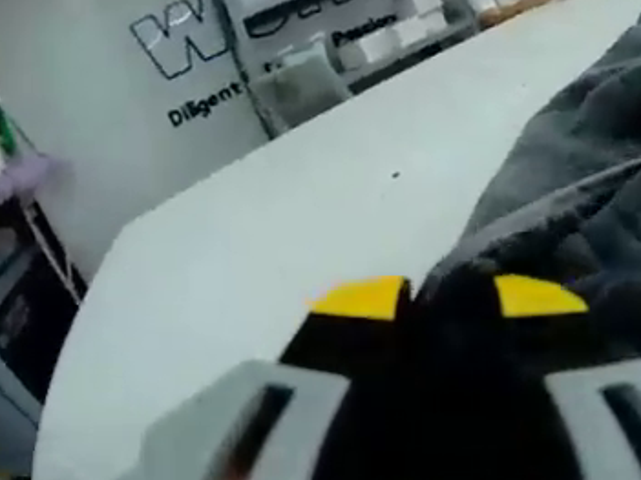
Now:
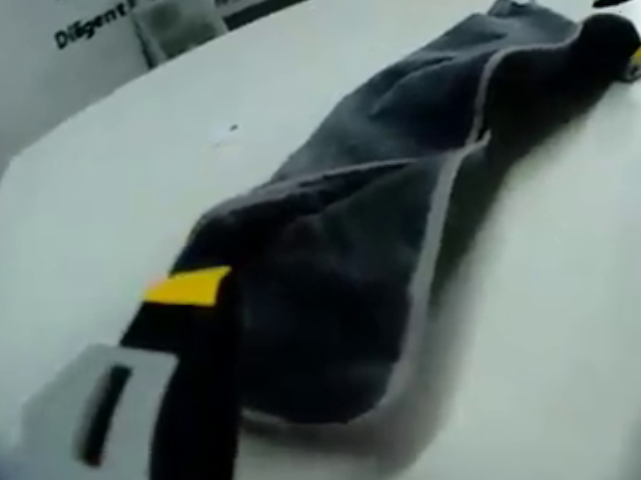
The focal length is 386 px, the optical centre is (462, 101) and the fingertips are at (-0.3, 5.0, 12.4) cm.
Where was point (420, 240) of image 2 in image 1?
out of view
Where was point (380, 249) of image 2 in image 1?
out of view
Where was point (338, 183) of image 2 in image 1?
[597, 192]
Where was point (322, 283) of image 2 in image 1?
[619, 298]
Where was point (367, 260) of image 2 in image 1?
out of view
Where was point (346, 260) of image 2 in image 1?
[634, 267]
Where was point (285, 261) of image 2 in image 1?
[576, 287]
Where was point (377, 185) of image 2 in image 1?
[629, 187]
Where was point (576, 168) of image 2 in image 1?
out of view
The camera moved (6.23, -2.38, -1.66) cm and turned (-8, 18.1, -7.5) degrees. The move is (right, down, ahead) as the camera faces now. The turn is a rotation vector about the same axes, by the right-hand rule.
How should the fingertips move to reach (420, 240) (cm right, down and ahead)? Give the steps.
Match in image 1: out of view, so can't triangulate
Depth ≈ 16.0 cm
Right of the camera ≈ -1.8 cm
Down from the camera ≈ 6.0 cm
Offset = (right, down, depth) − fingertips = (-1.8, 6.0, 16.0) − (-0.3, 5.0, 12.4) = (-1.5, 1.0, 3.6) cm
Between the fingers? no
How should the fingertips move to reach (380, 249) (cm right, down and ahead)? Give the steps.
Match in image 1: out of view, so can't triangulate
Depth ≈ 15.6 cm
Right of the camera ≈ -3.5 cm
Down from the camera ≈ 6.4 cm
Offset = (right, down, depth) − fingertips = (-3.5, 6.4, 15.6) − (-0.3, 5.0, 12.4) = (-3.2, 1.4, 3.2) cm
Between the fingers? no
